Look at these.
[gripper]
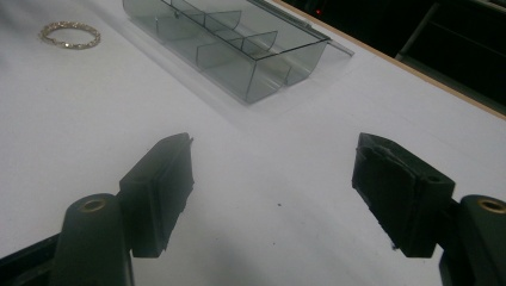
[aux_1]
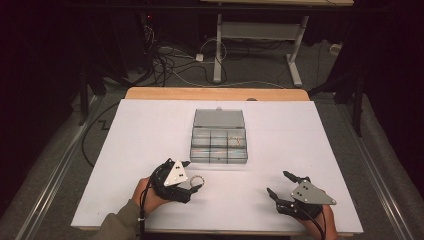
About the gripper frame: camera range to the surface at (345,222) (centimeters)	16.1
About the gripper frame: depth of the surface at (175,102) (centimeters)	20.2
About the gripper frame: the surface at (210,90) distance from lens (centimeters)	22.6
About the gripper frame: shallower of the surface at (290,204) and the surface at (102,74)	surface at (290,204)
